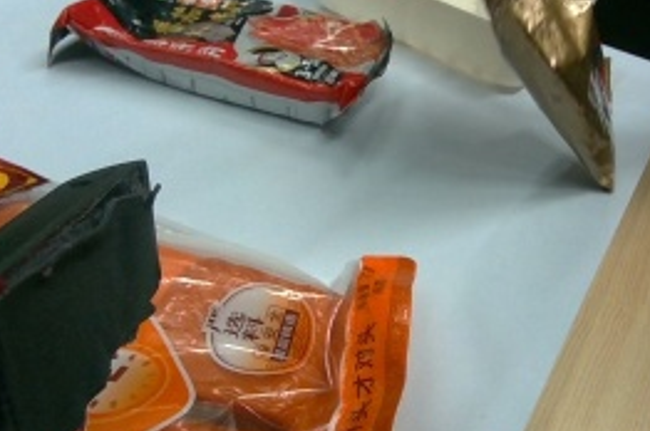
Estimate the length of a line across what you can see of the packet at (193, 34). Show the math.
Real size ≈ 19.4 cm
Edge pixels: (70, 5), (376, 78)
Size in the image = √((376 - 70)² + (78 - 5)²) = 315 px
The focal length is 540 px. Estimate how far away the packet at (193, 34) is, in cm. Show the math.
Distance from the camera = focal length × real size / size in the image = 540 × 19.4 / 315 = 33.3 cm
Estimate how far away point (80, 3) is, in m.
0.334
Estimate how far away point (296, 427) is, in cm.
15.4
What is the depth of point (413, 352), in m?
0.206
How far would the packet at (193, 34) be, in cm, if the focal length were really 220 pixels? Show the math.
Distance from the camera = focal length × real size / size in the image = 220 × 19.4 / 315 = 13.5 cm
